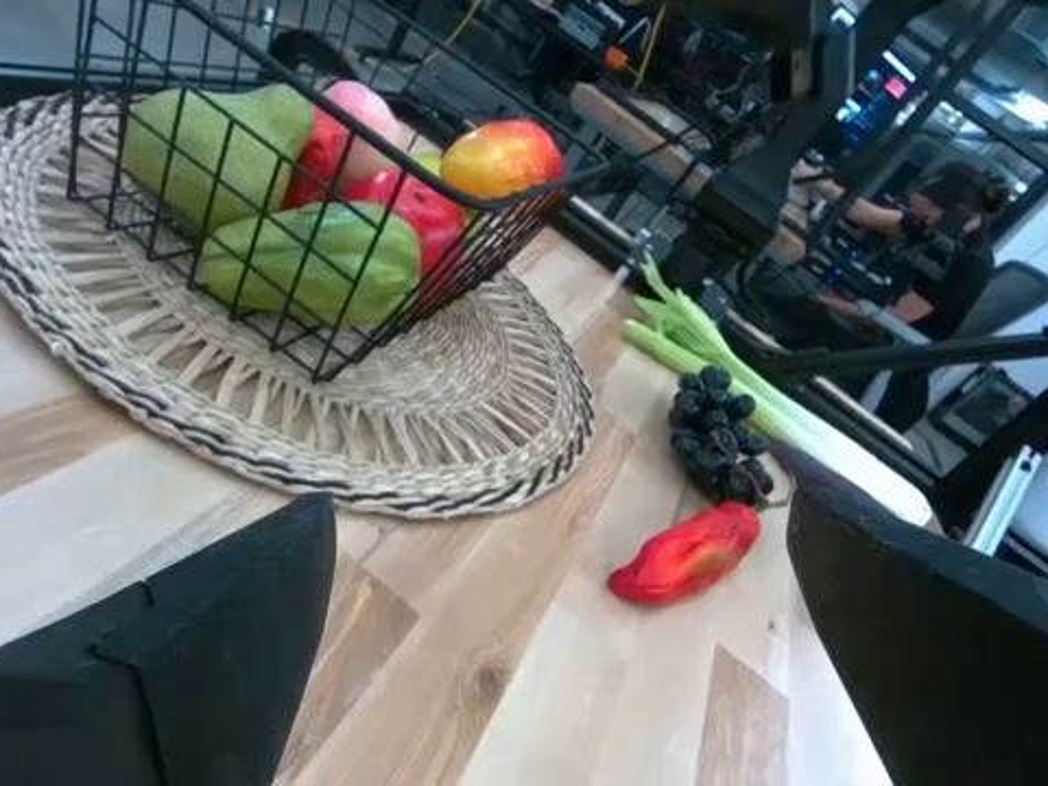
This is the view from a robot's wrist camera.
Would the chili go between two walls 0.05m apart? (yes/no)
Yes
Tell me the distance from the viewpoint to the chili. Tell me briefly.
Roughly 0.361m from the viewpoint.
